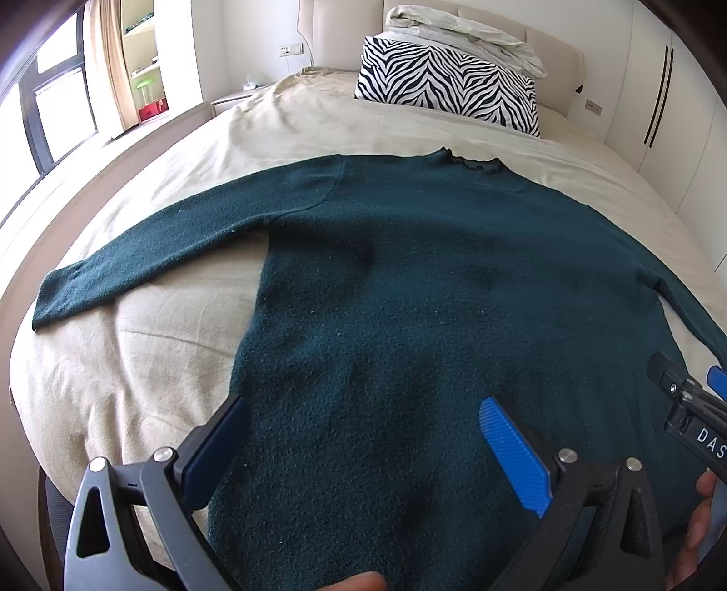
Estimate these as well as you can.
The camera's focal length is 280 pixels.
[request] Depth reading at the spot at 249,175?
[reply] 29.4 centimetres
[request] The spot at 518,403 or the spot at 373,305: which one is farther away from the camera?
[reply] the spot at 373,305
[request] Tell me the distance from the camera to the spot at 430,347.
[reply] 17.5 centimetres
